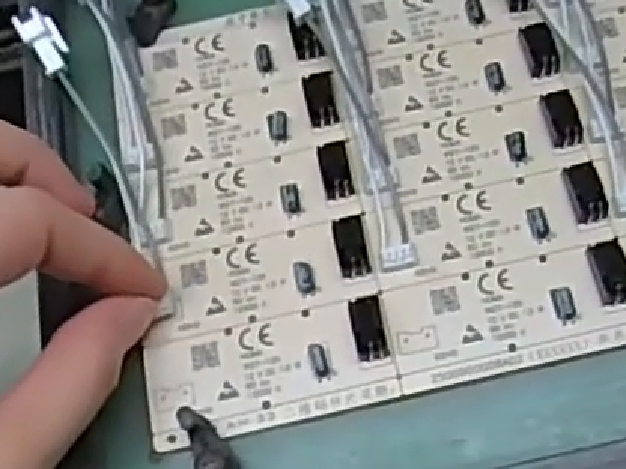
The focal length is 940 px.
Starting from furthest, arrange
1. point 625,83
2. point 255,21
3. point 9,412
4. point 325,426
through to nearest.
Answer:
1. point 255,21
2. point 625,83
3. point 325,426
4. point 9,412

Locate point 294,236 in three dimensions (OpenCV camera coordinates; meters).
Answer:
(-0.005, 0.001, 0.261)

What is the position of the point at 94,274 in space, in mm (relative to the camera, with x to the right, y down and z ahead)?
(-51, 10, 230)

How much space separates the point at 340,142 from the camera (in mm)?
269

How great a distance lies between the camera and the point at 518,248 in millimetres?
249

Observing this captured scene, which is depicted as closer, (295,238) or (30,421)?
(30,421)

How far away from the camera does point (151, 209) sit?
0.27 meters

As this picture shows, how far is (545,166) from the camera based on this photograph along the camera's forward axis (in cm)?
25.6

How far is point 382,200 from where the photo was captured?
25.8 cm

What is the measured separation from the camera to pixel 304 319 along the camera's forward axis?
25.1cm

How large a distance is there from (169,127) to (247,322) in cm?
6.6

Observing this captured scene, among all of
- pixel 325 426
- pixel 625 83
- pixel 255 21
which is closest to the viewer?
pixel 325 426

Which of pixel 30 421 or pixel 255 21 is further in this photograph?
pixel 255 21

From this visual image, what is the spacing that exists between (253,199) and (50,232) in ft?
0.21

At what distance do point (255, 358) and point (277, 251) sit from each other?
0.100 feet

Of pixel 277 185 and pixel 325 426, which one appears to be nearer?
pixel 325 426

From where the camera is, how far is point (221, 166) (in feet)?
0.90

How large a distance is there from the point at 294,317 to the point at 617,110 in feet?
0.35

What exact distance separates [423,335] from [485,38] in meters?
0.09

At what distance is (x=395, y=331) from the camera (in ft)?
0.80

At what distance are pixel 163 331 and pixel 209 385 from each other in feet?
0.07

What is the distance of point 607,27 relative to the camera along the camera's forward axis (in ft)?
0.89

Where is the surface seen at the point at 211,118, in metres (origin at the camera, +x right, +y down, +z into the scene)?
(-0.029, -0.034, 0.282)
